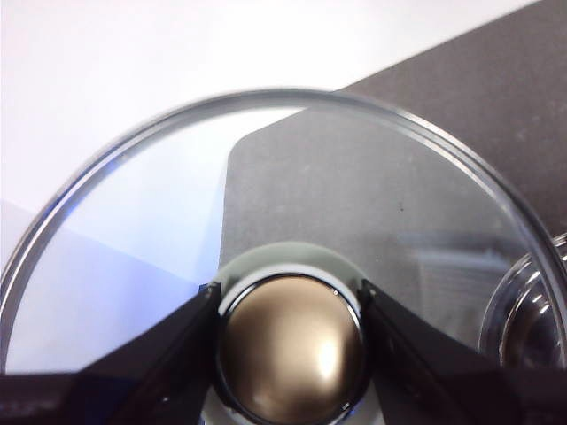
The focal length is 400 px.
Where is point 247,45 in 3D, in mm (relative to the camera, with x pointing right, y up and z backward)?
(-73, 286, -688)

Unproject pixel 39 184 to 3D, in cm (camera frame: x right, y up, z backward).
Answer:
(-54.1, 6.1, -87.4)

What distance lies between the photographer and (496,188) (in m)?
0.18

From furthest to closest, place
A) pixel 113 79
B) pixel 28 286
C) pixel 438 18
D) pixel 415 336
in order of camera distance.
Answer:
pixel 113 79
pixel 438 18
pixel 28 286
pixel 415 336

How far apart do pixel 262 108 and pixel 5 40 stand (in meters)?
0.72

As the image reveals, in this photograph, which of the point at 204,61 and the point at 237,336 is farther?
the point at 204,61

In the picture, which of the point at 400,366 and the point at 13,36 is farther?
the point at 13,36

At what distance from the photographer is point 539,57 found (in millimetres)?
577

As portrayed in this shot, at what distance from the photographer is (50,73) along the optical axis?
0.71 metres

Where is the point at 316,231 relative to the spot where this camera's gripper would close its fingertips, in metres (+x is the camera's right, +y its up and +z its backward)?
(0.044, -0.004, -0.525)

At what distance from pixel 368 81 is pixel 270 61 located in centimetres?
19.1

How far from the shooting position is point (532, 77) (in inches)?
22.43

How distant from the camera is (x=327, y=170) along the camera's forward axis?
0.68m

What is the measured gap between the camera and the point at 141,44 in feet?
2.22

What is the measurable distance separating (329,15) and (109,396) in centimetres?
69.2

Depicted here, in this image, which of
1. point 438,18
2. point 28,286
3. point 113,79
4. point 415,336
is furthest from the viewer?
point 113,79

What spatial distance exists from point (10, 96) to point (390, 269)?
732mm

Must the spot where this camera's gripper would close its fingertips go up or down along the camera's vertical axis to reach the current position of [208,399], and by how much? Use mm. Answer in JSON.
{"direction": "down", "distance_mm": 26}

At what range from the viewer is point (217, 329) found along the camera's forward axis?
0.366ft

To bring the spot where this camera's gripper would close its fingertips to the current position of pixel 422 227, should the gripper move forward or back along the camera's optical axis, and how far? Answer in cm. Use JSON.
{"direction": "forward", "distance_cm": 41.7}

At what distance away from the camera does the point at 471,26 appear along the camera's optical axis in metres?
0.67

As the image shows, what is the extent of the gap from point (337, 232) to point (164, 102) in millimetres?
418

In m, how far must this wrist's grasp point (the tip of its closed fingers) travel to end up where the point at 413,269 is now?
0.44

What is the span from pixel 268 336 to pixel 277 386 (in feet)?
0.04

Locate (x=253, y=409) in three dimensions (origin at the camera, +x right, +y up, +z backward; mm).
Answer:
(-9, -47, -97)

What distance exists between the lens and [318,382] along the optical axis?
97mm

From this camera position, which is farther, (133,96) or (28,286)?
(133,96)
